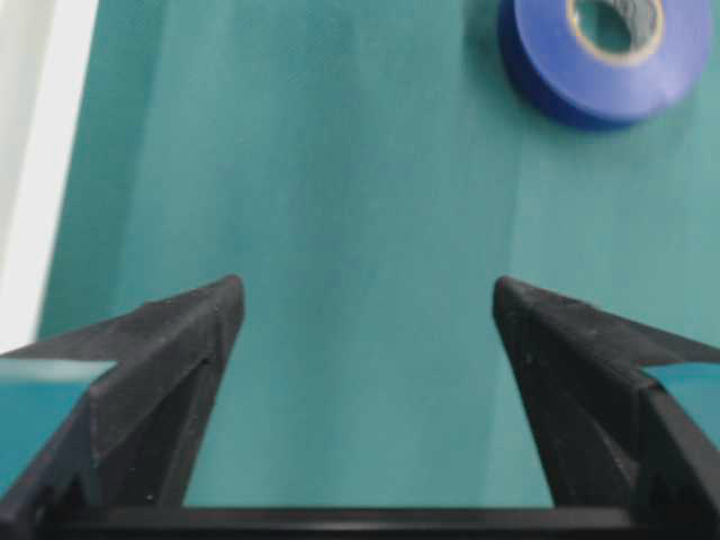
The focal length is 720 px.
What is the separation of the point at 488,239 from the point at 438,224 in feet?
0.063

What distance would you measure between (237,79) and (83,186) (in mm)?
64

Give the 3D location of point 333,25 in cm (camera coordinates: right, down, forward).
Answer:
(-0.6, -8.7, 26.0)

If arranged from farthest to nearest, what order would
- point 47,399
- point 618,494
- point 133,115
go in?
1. point 133,115
2. point 618,494
3. point 47,399

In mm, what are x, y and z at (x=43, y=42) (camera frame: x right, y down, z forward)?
(-104, -76, 242)

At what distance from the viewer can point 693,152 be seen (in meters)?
0.273

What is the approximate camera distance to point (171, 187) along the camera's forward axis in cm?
24.1

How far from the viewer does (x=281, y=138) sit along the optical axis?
0.250 metres

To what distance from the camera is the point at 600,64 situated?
9.83 inches

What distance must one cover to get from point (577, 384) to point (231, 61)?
183 millimetres

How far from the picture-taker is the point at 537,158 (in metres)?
0.264

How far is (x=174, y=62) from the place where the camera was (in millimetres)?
249

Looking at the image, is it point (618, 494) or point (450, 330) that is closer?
point (618, 494)

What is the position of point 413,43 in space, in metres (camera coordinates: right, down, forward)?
(0.024, -0.082, 0.263)

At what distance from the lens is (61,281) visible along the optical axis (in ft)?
0.755

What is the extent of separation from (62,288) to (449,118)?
0.478 ft

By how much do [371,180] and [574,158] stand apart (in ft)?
0.254

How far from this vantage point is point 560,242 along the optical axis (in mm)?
260

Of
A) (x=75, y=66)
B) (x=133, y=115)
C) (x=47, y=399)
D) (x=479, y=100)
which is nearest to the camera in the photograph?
(x=47, y=399)

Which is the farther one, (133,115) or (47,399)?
(133,115)

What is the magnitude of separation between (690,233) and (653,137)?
0.039 m

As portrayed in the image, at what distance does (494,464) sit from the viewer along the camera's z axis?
24.3 cm

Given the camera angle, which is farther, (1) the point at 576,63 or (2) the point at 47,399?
(1) the point at 576,63
